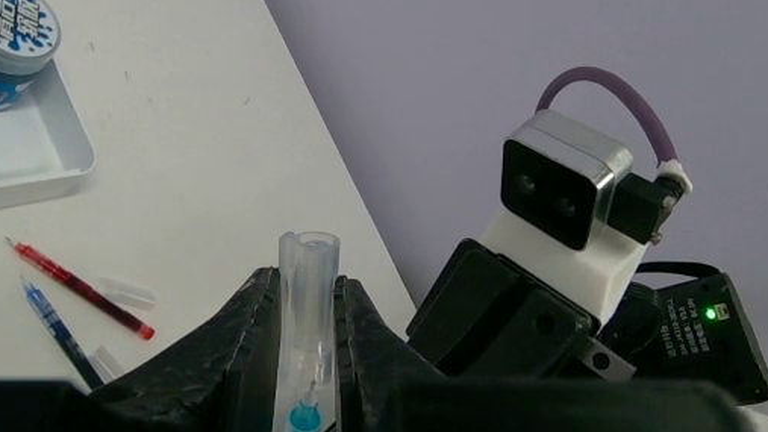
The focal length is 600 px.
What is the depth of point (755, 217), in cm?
57.4
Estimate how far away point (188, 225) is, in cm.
52.0
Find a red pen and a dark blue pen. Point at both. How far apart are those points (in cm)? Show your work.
Red pen: at (62, 276), depth ≈ 41.1 cm
Dark blue pen: at (46, 311), depth ≈ 39.5 cm
Difference across the image ≈ 2.2 cm
Depth difference = 41.1 − 39.5 = 1.6 cm
Distance = √(difference across the image² + depth difference²) = √(2.2² + 1.6²) = 2.7 cm
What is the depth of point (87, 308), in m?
0.421
